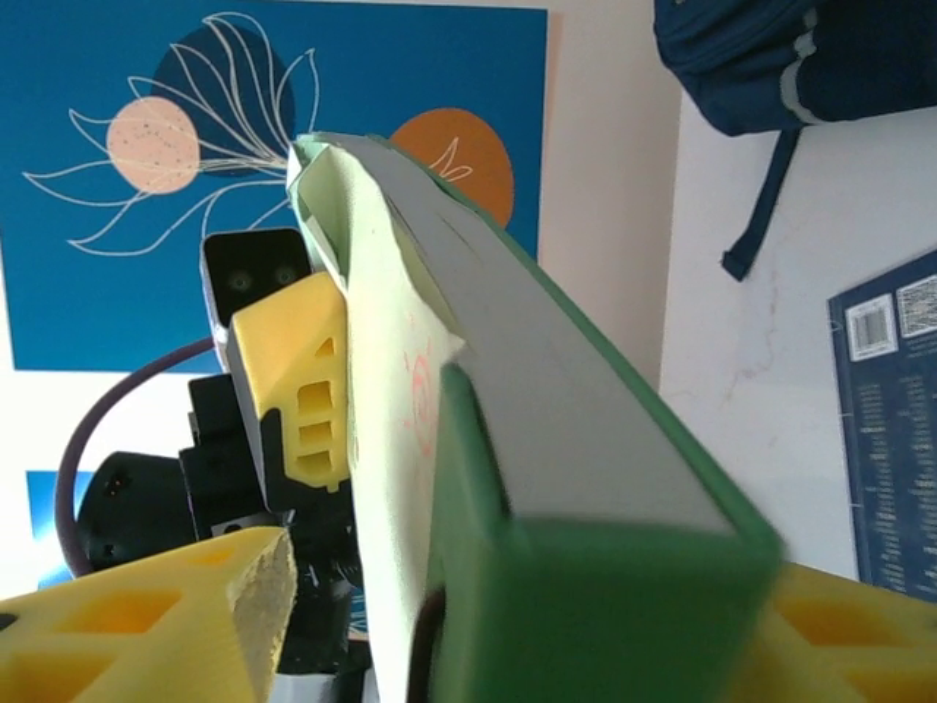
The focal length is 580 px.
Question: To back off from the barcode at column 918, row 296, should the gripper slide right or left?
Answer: left

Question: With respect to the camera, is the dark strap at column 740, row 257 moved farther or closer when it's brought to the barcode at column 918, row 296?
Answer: closer

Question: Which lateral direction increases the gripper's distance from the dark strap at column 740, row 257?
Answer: left

